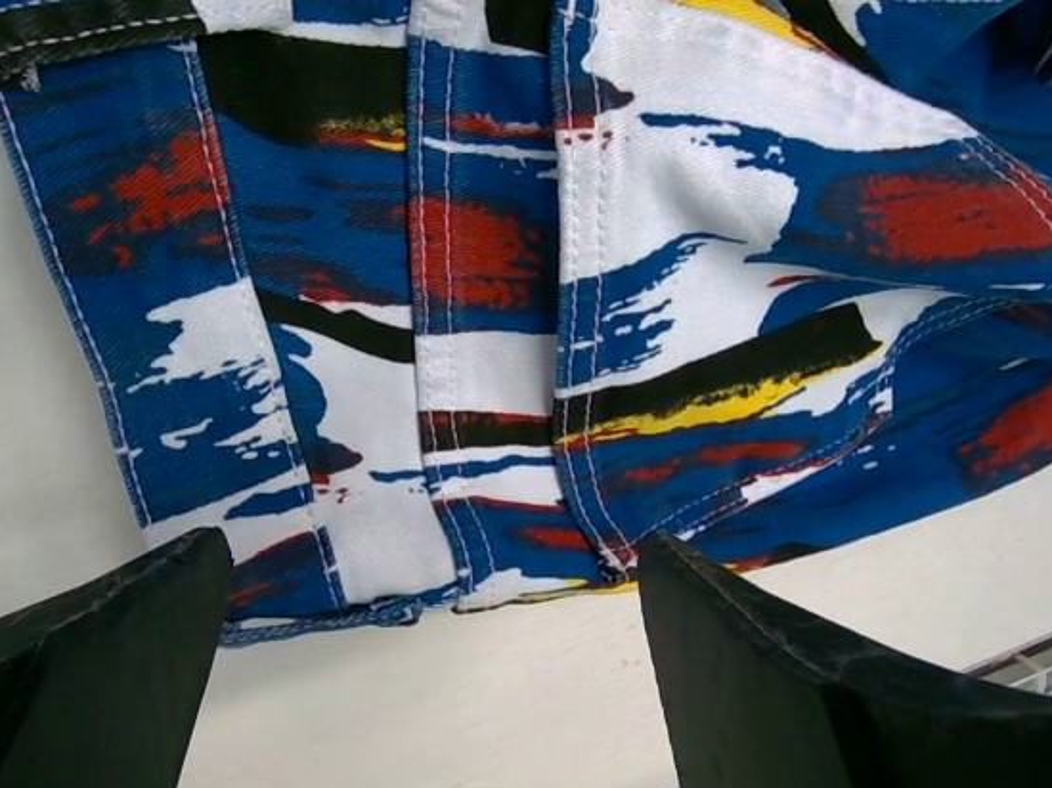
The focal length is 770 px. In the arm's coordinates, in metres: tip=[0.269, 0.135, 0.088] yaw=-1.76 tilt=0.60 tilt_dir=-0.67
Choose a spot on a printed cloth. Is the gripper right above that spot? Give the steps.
Printed cloth: at (458, 297)
Spot straight below the gripper: (394, 464)
Offset right in the picture ≈ 0.020 m
Offset up in the picture ≈ 0.039 m
Picture right, in the arm's axes = (cos(yaw), sin(yaw)) = (cos(-1.76), sin(-1.76)) = (-0.188, -0.982)
Picture up, in the arm's axes = (-sin(yaw), cos(yaw)) = (0.982, -0.188)
Move = offset right * picture right + offset up * picture up = 0.020 * (-0.188, -0.982) + 0.039 * (0.982, -0.188) = (0.035, -0.027) m
Goal = tip + move = (0.269, 0.135) + (0.035, -0.027) = (0.304, 0.108) m
Distance to move = sqrt(0.035^2 + (-0.027)^2) = 0.044 m
Lined up (within 0.02 m)? 0.044 >= 0.02, so no
